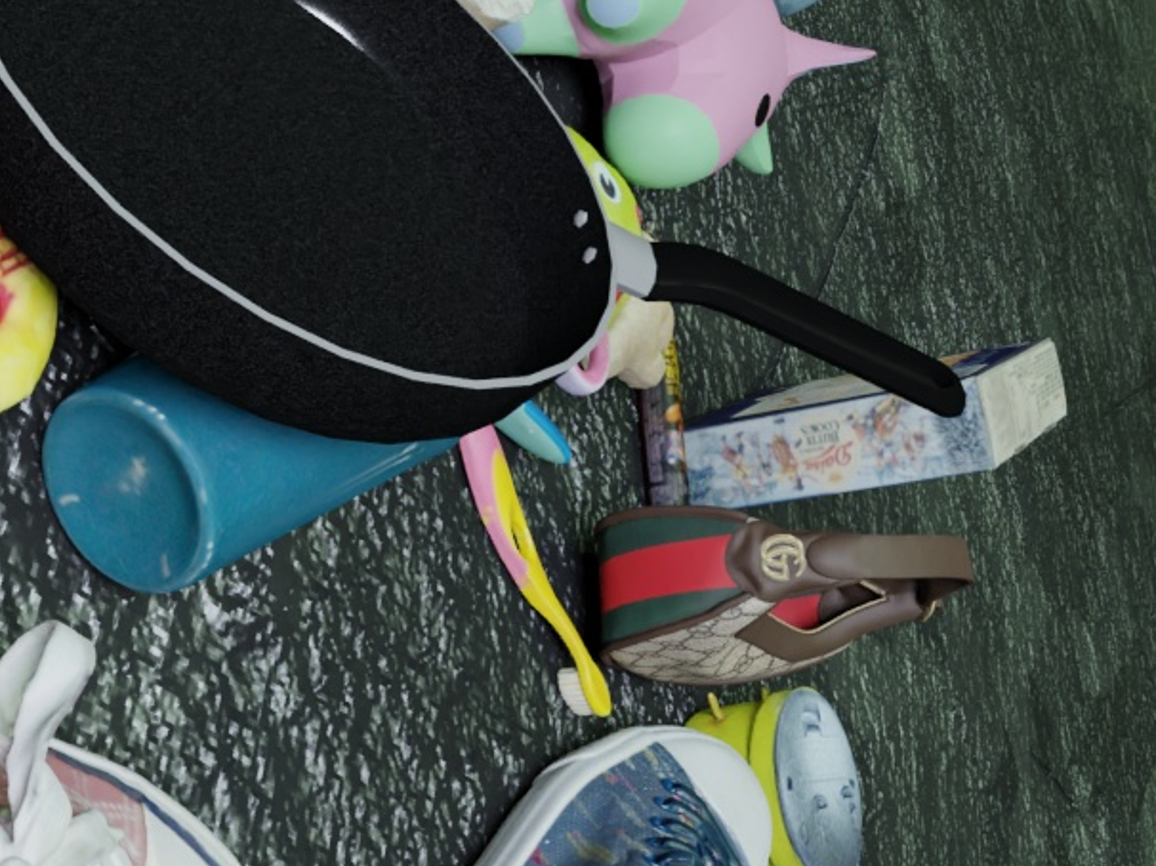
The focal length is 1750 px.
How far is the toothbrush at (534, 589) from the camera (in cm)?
65.2
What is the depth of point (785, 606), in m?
0.654
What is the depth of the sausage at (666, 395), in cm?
77.1
